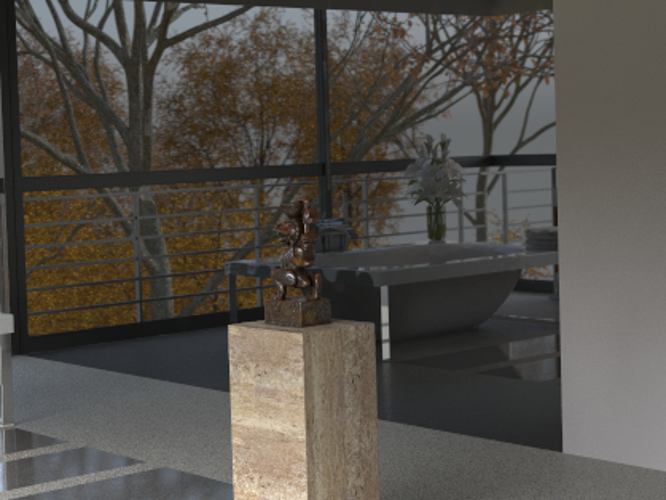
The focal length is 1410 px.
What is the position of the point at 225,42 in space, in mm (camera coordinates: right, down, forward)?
(-526, -1018, 6874)

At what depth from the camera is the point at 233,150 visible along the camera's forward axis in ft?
22.6

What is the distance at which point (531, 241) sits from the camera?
18.5 ft

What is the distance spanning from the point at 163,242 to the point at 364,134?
158 cm

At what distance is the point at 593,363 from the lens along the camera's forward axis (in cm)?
547

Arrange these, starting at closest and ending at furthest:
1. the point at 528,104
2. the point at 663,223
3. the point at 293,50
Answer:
the point at 663,223 < the point at 528,104 < the point at 293,50

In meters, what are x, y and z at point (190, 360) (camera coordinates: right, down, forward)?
(-0.74, 0.57, 7.26)

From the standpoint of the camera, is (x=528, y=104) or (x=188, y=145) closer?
(x=528, y=104)

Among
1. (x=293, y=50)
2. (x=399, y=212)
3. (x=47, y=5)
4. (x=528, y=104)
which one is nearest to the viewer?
(x=528, y=104)

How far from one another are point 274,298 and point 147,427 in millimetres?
2197

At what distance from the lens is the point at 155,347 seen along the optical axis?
7.47 meters

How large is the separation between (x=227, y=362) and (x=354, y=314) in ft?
3.14

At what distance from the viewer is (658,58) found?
17.0 ft

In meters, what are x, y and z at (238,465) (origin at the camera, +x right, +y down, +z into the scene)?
(-0.28, 0.64, 4.23)

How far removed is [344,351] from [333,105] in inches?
96.6

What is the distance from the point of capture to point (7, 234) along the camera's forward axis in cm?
838

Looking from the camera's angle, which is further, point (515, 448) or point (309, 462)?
point (515, 448)

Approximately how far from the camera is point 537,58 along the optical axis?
218 inches

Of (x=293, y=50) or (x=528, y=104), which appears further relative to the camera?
(x=293, y=50)

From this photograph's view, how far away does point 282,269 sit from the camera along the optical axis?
419 centimetres

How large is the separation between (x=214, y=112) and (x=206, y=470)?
87.1 inches

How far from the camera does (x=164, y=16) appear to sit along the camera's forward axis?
721 centimetres

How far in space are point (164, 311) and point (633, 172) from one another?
2948 millimetres
